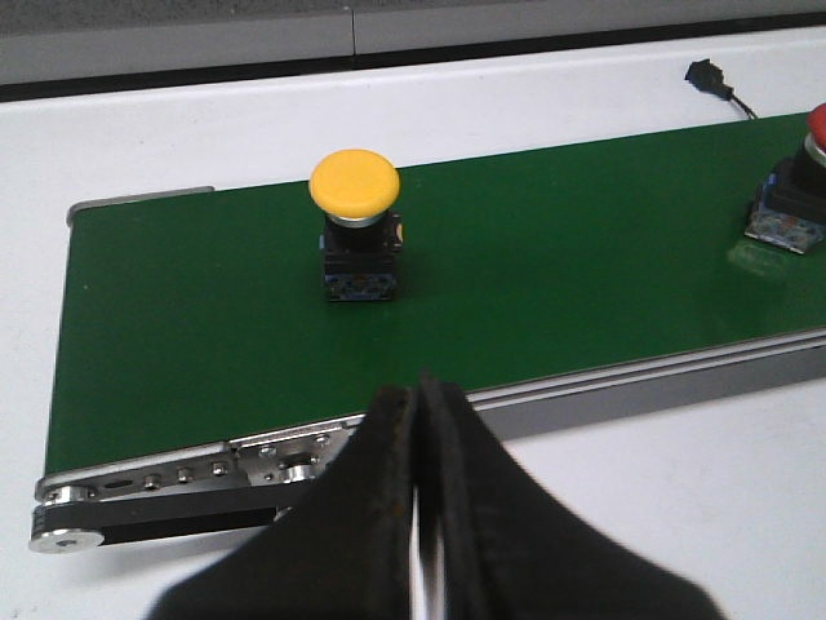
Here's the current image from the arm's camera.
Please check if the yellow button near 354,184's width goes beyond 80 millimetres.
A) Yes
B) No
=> B)
